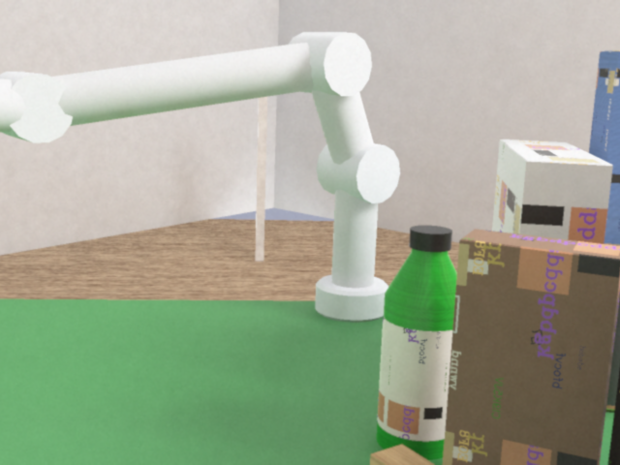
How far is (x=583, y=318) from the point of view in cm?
46.5

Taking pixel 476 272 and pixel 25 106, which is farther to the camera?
pixel 25 106

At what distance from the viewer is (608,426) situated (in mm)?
625

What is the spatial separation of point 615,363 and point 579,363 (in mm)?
191

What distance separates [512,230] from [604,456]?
0.593ft

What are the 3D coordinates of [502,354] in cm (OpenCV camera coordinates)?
(12.0, 7.6, 49.0)

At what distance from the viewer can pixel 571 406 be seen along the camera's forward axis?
0.477m

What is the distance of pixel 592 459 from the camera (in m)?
0.477

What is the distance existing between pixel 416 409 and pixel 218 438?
149mm

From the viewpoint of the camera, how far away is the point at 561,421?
0.482m

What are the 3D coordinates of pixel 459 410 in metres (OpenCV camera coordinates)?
(0.097, 0.115, 0.509)

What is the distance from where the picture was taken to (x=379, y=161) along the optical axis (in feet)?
2.735

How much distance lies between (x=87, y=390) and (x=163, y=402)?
2.69 inches

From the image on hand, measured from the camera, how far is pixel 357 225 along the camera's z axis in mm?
851

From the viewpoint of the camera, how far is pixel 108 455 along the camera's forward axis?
0.559 metres
